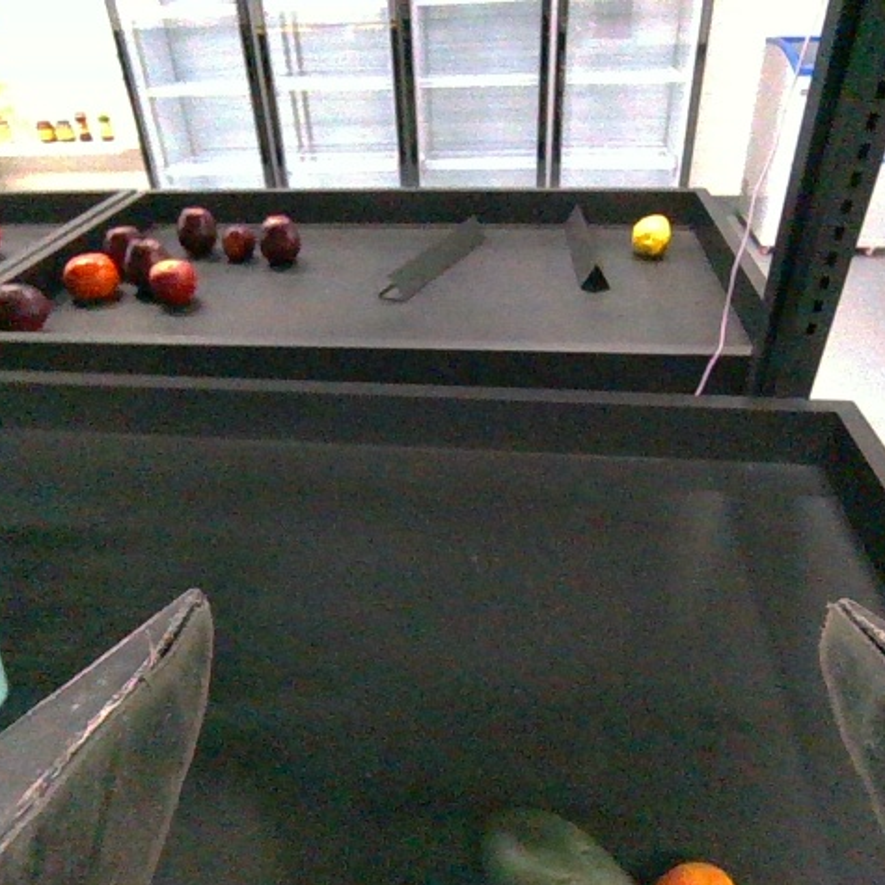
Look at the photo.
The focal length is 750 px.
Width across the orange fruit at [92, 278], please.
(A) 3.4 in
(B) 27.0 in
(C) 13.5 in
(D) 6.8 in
A
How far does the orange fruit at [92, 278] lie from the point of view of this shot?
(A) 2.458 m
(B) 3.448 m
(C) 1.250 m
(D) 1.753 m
C
